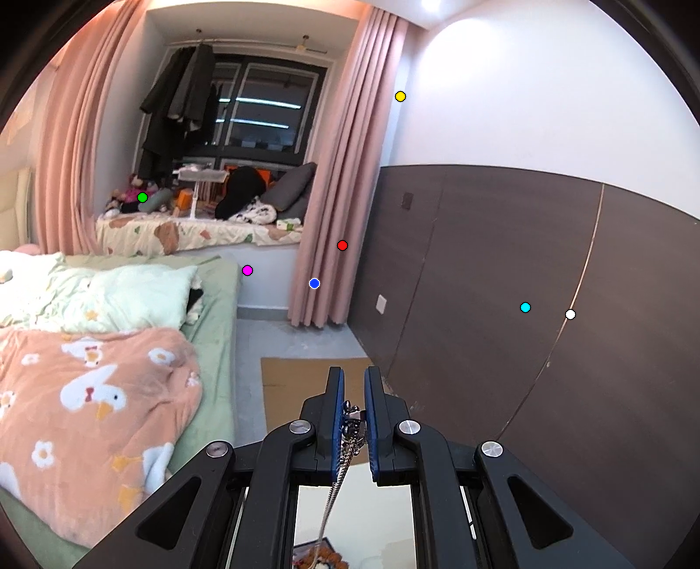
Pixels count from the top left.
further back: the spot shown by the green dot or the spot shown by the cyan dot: The spot shown by the green dot.
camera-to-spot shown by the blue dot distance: 5.6 ft.
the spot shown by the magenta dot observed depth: 5.5 ft.
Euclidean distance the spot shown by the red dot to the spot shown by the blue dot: 1.0 ft.
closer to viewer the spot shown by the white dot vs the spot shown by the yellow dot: The spot shown by the white dot.
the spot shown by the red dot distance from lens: 5.6 ft.
